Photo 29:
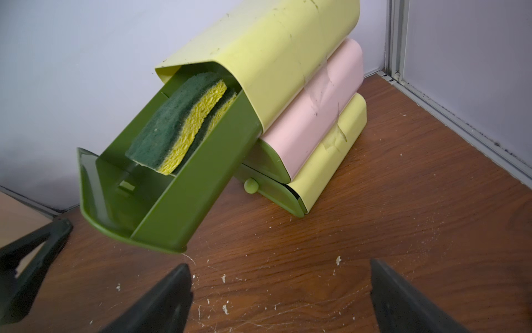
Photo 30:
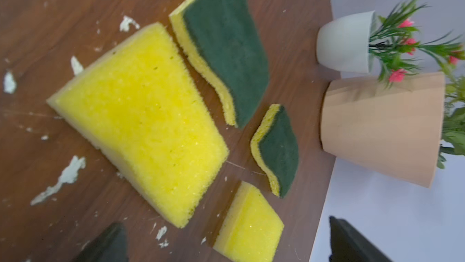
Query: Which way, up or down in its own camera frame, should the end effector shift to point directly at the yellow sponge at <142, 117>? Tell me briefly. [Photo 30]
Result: Up, toward the yellow sponge at <142, 117>.
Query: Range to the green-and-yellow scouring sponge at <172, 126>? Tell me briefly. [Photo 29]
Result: Roughly 18.6 cm from the viewpoint.
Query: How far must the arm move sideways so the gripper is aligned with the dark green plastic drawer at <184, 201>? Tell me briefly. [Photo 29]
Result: 6.9 cm left, more or less.
